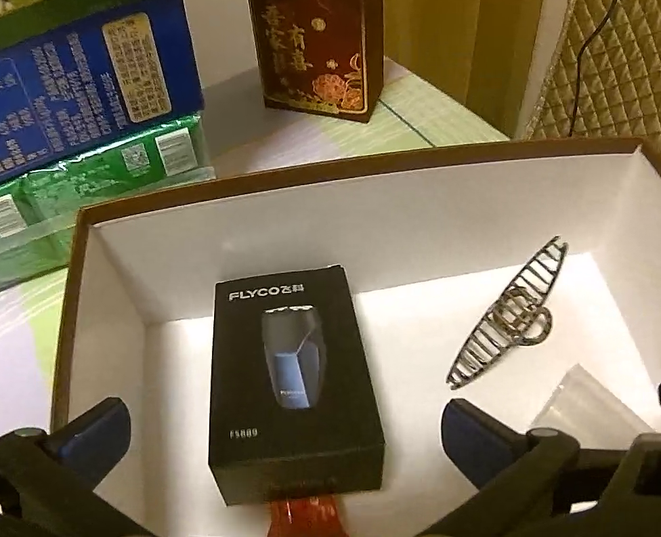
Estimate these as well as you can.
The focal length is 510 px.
Between point x=200, y=314 and the open carton at pixel x=364, y=189, the object deeper in the scene is point x=200, y=314.
Between the shaver box at pixel x=296, y=372 and point x=614, y=254, the object deeper in the scene is point x=614, y=254.
Between point x=325, y=112 and point x=286, y=284, the object deeper in the scene is point x=325, y=112.
Between point x=249, y=206 and point x=620, y=201, the object deeper in the scene is point x=620, y=201.
